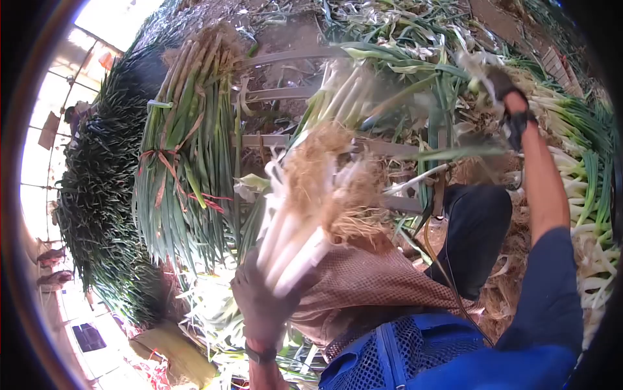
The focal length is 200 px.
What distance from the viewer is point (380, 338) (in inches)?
8.56

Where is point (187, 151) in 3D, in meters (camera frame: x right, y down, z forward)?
(-0.464, -0.156, 0.539)

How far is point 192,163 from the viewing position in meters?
0.546

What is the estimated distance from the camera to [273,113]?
0.894 metres

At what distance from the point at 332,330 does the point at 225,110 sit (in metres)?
0.762

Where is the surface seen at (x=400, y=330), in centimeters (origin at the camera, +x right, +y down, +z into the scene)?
(10.9, 19.0, 22.4)

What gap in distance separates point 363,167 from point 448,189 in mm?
499

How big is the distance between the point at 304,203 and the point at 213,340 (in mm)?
1269

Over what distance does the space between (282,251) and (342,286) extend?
172 mm

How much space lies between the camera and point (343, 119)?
0.517 meters

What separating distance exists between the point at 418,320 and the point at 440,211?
35.1cm

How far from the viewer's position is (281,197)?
24.4 cm

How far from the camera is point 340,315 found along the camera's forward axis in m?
0.349

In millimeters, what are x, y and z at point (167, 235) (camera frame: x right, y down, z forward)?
(-558, 132, 534)

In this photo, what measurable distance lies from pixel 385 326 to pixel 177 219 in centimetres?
69.9

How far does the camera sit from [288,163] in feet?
0.842

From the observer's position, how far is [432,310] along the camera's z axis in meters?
0.313

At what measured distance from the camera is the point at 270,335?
10.34 inches
